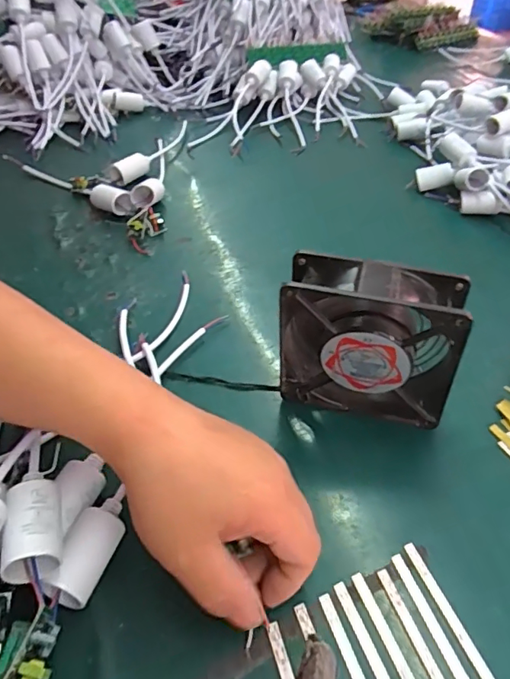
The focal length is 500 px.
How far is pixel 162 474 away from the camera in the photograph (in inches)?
10.31

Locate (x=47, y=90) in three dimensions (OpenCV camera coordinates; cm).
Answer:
(-31.2, -38.3, 74.7)

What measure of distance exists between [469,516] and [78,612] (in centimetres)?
23.6

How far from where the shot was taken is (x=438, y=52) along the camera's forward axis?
3.205 feet

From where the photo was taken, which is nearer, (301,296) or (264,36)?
(301,296)

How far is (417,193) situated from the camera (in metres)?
0.594

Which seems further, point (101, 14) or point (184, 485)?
point (101, 14)

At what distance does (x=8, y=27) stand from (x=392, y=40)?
31.14 inches

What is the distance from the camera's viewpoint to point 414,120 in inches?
26.19

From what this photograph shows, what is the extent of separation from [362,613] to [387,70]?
112.6 cm

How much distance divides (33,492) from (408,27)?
3.798 feet

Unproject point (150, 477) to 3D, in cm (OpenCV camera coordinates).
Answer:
(-4.9, 6.5, 26.2)

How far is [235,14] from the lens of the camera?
76.6cm

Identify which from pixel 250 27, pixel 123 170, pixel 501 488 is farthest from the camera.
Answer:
pixel 250 27

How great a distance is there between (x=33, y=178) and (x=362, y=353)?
20.55 inches

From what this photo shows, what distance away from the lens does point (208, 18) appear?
2.670 ft

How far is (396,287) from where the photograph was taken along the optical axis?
0.299m

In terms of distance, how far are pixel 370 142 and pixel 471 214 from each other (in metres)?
0.221

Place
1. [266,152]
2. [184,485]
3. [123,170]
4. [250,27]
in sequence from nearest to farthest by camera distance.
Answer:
[184,485]
[123,170]
[266,152]
[250,27]

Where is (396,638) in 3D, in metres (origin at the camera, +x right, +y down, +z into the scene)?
(0.079, 0.159, 0.286)

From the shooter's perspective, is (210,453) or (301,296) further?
(301,296)

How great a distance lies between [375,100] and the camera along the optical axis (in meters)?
0.813

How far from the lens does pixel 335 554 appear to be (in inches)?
12.32
